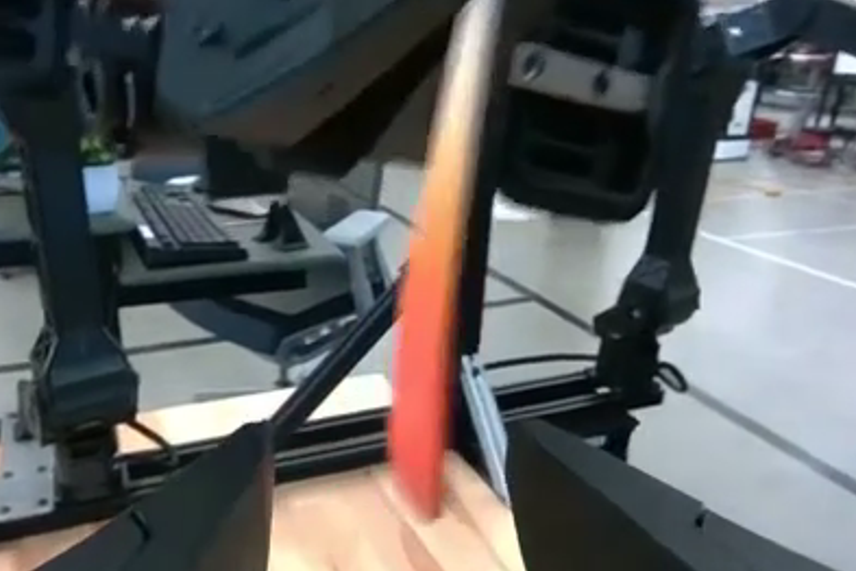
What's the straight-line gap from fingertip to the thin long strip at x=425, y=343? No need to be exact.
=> 2 centimeters away.
